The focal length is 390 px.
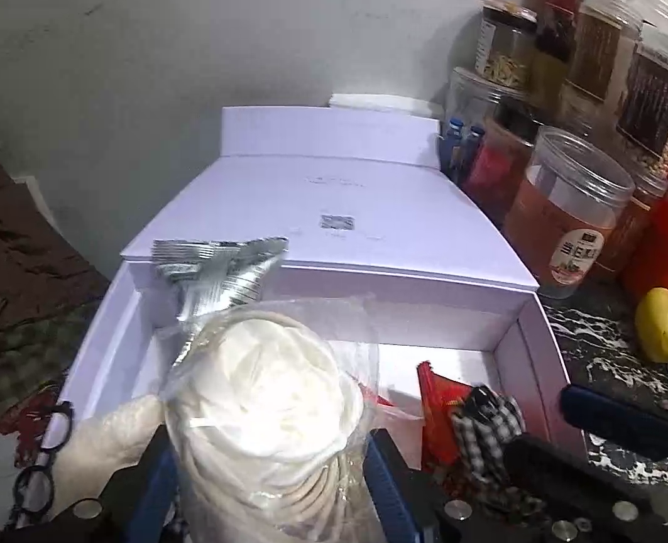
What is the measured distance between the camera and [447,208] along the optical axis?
273mm

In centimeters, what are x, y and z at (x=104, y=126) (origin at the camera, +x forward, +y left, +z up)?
(47.4, 32.6, 23.3)

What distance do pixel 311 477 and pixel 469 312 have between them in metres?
0.141

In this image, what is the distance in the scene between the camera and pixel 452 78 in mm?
366

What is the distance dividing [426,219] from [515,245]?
8.9 cm

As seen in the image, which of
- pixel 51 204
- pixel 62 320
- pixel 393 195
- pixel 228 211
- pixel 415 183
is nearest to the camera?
pixel 228 211

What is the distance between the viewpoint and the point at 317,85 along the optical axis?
425 mm

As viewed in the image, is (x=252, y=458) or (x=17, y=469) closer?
(x=252, y=458)

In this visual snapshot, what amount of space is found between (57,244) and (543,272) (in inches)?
27.97

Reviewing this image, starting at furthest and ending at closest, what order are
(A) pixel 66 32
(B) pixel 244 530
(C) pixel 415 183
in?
(A) pixel 66 32 → (C) pixel 415 183 → (B) pixel 244 530

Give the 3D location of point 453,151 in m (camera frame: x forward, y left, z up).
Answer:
(0.370, -0.124, 0.125)

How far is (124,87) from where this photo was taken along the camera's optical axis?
43.2 centimetres

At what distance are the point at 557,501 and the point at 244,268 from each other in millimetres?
152

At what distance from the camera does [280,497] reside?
0.283 feet

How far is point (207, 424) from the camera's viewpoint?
0.299ft

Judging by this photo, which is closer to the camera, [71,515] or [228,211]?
[71,515]

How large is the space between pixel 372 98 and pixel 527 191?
234 mm

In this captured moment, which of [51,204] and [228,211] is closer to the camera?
[228,211]

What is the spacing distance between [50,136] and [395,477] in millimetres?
675

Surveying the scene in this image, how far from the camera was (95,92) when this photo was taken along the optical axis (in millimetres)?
433

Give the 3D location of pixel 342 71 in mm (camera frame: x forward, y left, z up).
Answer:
(410, -18, 234)

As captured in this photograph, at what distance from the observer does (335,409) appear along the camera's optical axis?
110 mm

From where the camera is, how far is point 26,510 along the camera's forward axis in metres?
0.082
